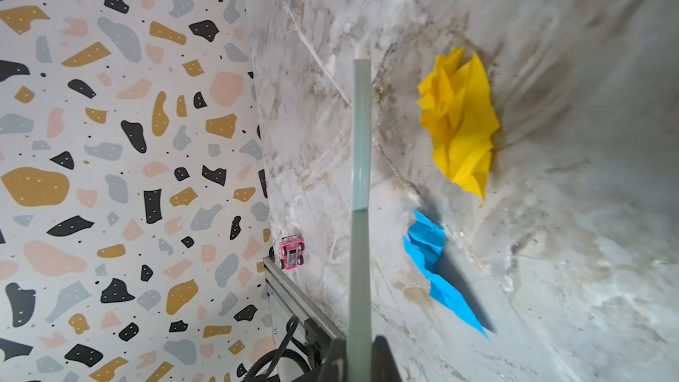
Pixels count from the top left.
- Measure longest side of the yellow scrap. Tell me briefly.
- The longest visible dimension of the yellow scrap is 8.0cm.
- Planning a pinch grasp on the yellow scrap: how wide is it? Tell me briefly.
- The real width of the yellow scrap is roughly 3.8cm.
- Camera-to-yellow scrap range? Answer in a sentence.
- In this image, the depth of the yellow scrap is roughly 17.1cm.
